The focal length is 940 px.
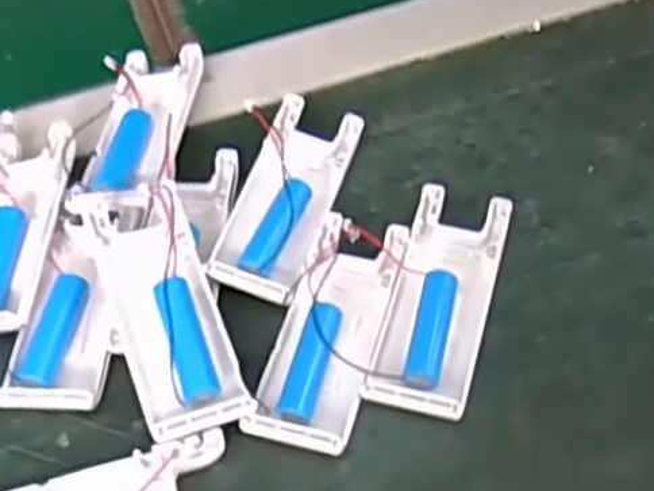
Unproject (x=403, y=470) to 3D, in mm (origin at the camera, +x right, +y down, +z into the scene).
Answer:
(28, 83, 344)

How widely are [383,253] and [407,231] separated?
15 mm

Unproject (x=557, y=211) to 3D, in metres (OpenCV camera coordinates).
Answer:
(0.102, -0.015, 0.411)

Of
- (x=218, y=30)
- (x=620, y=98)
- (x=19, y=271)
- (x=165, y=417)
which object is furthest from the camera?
(x=218, y=30)

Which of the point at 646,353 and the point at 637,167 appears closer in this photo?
the point at 646,353

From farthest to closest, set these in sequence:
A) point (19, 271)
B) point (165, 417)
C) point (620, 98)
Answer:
point (620, 98), point (19, 271), point (165, 417)

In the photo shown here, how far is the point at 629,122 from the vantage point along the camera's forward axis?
0.439m

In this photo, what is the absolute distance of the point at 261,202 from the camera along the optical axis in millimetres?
405

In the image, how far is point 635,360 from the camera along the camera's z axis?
1.196 feet

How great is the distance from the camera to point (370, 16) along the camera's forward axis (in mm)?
490

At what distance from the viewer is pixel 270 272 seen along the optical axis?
0.391m

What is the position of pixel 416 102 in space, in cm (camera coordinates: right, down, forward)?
(4.4, -7.0, 45.5)

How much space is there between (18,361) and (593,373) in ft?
0.741

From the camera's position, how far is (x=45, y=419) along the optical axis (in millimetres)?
363

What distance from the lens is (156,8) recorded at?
20.12 inches

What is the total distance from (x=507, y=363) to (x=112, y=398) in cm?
15.6

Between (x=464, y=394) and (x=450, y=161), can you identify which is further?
(x=450, y=161)

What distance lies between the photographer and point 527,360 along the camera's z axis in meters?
0.367

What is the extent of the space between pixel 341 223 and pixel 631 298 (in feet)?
0.408

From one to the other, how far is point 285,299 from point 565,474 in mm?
126

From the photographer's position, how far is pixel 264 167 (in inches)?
16.43

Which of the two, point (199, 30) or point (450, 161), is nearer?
point (450, 161)

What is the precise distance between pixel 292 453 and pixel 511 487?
0.081 meters
